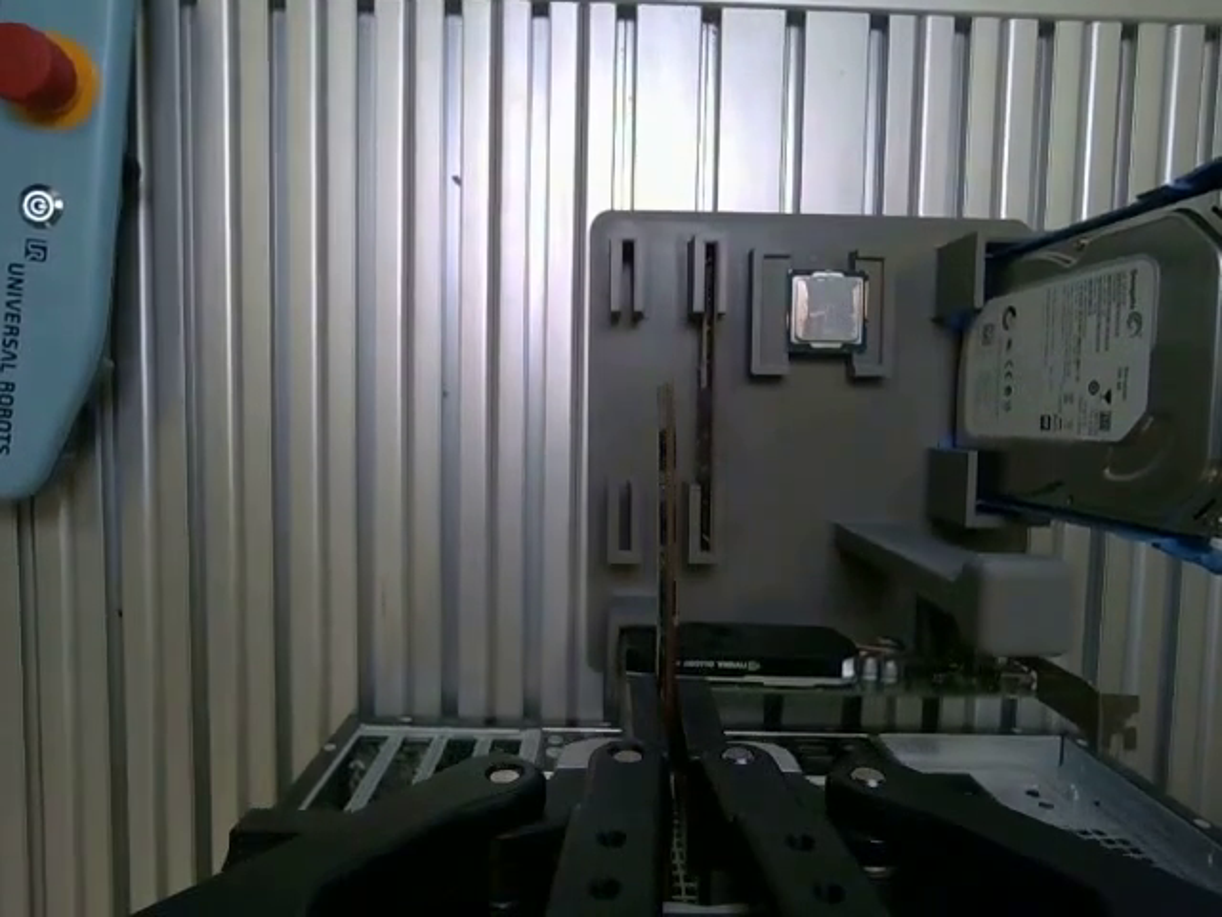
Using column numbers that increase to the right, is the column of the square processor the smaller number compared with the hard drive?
Yes.
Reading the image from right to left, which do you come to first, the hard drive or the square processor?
The hard drive.
